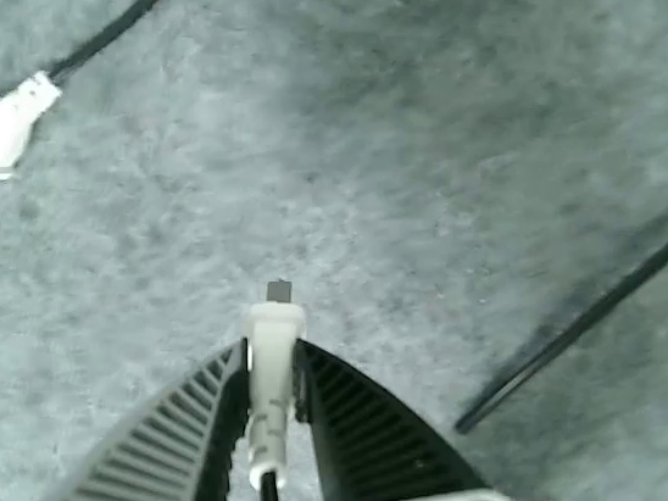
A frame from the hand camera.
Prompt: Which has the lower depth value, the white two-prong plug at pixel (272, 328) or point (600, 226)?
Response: the white two-prong plug at pixel (272, 328)

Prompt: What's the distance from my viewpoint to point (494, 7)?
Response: about 184 mm

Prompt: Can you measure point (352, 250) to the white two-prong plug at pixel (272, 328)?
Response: about 82 mm

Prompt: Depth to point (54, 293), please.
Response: about 204 mm

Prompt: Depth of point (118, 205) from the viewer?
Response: about 197 mm

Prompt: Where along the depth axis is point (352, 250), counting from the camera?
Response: about 204 mm

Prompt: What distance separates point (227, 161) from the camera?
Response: about 194 mm

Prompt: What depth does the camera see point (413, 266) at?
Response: about 206 mm

